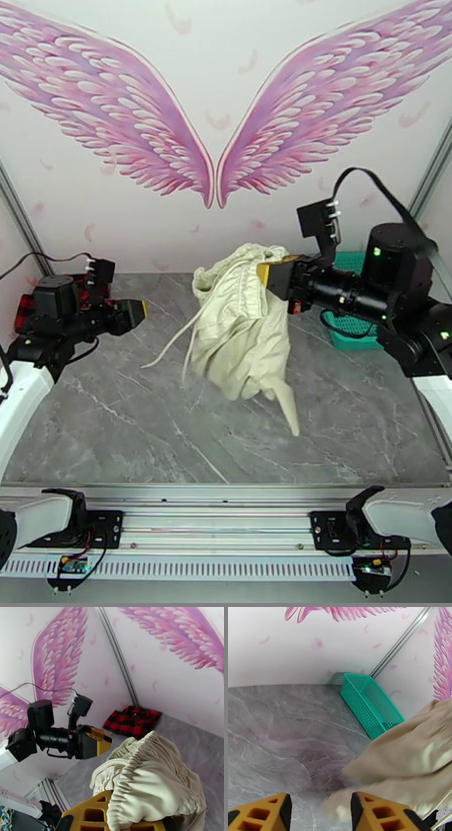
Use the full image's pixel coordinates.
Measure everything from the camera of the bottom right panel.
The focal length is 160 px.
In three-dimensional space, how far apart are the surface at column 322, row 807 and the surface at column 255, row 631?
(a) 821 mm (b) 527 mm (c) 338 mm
b
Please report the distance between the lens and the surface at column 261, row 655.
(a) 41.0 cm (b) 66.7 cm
a
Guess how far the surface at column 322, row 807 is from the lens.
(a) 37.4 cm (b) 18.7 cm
a
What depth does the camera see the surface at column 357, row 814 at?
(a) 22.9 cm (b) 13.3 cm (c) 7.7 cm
c
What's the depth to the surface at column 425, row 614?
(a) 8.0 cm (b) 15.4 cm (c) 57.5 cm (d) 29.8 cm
c
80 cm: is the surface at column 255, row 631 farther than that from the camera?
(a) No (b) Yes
a
